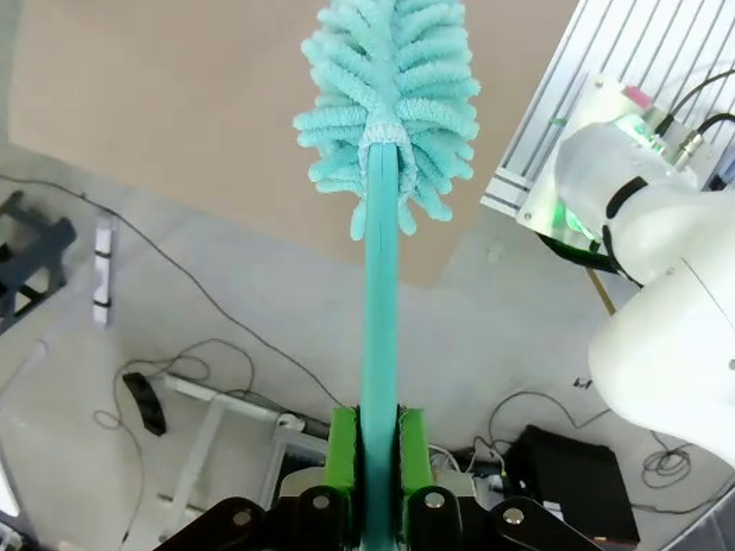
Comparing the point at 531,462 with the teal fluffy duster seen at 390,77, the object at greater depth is the point at 531,462.
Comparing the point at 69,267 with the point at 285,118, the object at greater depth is the point at 69,267.
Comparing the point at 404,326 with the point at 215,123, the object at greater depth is the point at 404,326.
